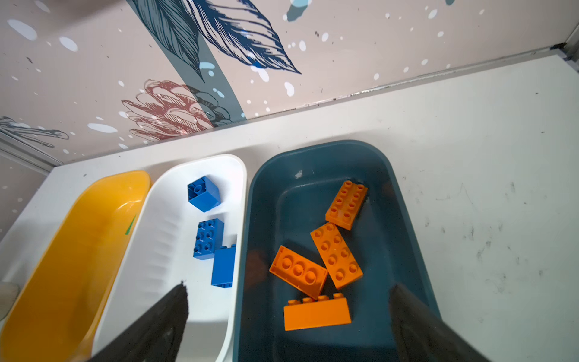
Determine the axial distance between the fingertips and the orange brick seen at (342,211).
14.0 cm
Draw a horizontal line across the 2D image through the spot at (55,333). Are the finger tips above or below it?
Above
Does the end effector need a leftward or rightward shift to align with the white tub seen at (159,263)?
Left
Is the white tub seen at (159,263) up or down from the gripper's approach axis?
Down
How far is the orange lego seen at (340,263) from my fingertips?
14.4 cm
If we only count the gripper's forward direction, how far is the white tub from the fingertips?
15.0 cm
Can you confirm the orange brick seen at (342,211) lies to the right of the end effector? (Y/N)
Y
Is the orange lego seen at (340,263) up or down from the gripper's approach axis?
Down
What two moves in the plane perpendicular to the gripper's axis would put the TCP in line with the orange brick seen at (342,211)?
6.8 cm to the right, 5.7 cm down
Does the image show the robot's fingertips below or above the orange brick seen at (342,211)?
Below
